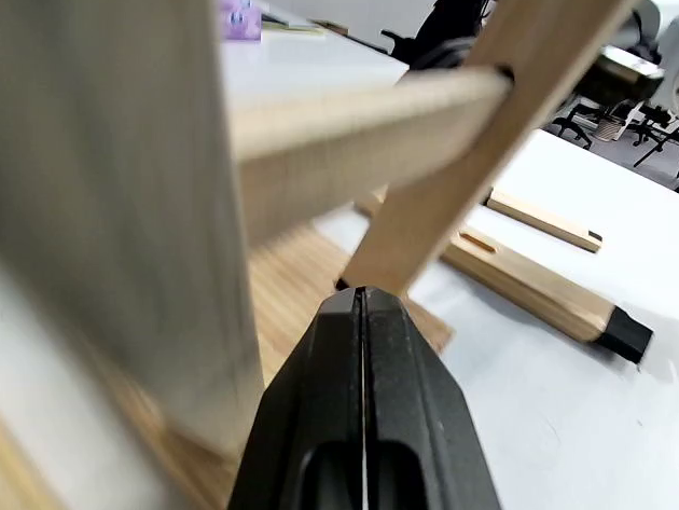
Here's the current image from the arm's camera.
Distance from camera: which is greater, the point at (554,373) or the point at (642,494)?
the point at (554,373)

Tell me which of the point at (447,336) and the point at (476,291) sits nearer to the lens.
the point at (447,336)

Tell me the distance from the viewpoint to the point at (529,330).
21.7 centimetres

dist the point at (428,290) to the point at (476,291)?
3.9 centimetres

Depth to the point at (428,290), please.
23.0 centimetres

